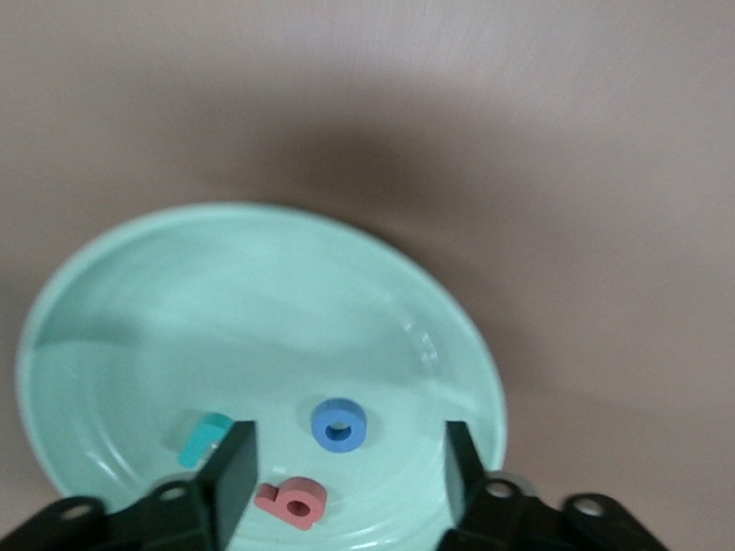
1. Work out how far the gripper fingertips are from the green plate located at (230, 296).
Distance is 7.7 cm.
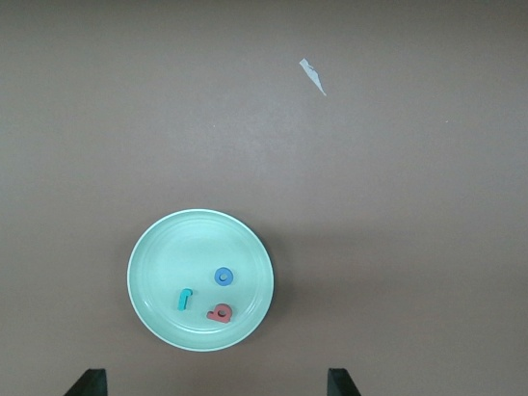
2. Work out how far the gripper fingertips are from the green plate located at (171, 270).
Distance is 36.7 cm.
